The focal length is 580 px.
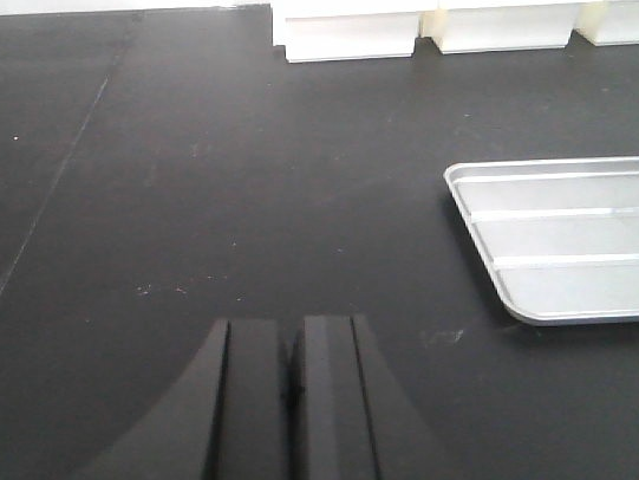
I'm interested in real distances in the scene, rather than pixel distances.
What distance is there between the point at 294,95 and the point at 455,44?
181mm

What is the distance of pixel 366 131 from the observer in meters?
0.463

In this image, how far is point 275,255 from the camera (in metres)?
0.344

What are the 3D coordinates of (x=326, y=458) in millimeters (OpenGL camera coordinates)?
(1, -29, -80)

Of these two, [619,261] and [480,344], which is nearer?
[480,344]

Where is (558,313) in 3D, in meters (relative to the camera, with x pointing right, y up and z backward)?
(0.118, -0.036, -0.298)

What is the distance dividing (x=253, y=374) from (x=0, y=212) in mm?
345

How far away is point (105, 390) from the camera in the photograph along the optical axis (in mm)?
269

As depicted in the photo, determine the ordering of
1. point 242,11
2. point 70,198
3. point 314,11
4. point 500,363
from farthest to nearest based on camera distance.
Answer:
point 242,11 > point 314,11 > point 70,198 > point 500,363

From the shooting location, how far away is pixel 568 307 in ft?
1.022

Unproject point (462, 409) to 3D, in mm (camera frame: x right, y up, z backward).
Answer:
(62, -74, -264)

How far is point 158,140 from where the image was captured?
45.4cm

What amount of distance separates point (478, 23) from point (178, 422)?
56.1cm

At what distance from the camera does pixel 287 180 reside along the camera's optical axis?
40.8cm

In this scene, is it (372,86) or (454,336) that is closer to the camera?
(454,336)

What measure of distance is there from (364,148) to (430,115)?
0.258 feet

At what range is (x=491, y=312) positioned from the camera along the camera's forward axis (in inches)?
12.18

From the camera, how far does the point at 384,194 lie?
1.293 ft

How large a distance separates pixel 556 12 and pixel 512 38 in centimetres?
4.4

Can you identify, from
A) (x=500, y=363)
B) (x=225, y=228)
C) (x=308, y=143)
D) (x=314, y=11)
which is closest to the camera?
(x=500, y=363)

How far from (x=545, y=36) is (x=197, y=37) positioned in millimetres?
366

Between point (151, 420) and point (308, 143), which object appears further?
point (308, 143)

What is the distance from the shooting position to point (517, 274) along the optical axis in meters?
0.330
